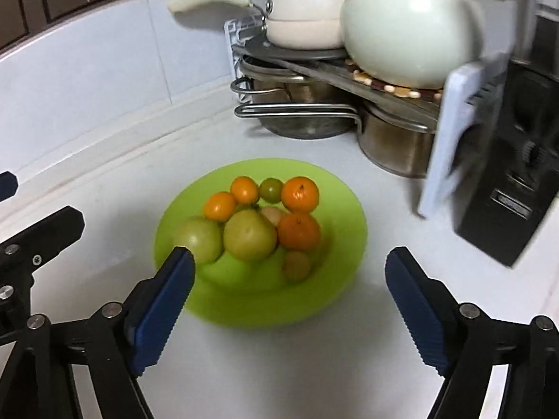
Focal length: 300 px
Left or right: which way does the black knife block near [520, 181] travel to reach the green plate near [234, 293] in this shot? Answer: left
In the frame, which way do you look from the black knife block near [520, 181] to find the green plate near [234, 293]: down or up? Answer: down
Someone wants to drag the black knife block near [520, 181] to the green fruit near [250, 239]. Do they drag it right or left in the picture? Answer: left
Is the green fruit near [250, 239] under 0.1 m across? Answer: yep
